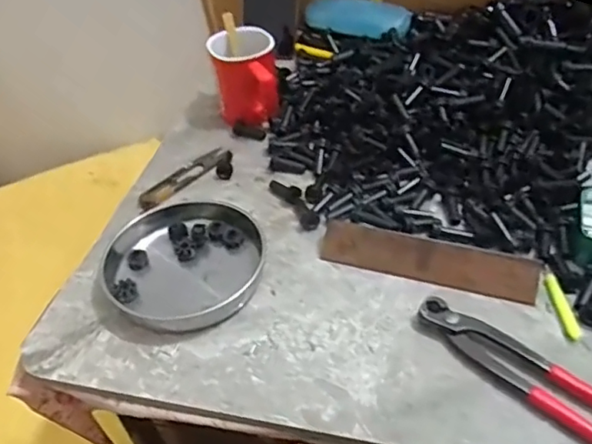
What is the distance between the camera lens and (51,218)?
1.001 metres

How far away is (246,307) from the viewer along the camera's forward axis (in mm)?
486

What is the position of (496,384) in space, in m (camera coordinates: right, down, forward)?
(0.147, 0.119, 0.413)

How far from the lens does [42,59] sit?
4.840 feet

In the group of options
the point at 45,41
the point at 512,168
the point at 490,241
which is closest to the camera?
the point at 490,241

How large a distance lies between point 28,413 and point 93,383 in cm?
51.1

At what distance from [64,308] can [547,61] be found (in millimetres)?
596

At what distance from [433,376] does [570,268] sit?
6.39 inches

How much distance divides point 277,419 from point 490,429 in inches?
5.85

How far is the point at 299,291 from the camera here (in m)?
0.496

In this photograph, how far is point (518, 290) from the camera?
0.466 meters

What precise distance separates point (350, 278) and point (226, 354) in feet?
0.420

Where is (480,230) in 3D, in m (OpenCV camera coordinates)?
(0.170, 0.008, 0.524)

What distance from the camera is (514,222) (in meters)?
0.518

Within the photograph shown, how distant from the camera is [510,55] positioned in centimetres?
69.8

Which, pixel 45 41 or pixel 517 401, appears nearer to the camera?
pixel 517 401

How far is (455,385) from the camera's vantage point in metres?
0.416

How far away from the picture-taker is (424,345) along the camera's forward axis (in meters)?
0.443

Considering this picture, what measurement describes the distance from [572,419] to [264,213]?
0.326 meters

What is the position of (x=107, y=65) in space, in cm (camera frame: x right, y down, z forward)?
(-51.1, -42.4, 155.3)

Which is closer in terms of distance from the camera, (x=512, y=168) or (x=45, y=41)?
(x=512, y=168)

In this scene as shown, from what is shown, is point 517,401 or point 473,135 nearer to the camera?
point 517,401

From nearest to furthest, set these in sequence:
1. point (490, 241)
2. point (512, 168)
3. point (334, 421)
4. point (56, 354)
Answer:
point (334, 421)
point (56, 354)
point (490, 241)
point (512, 168)
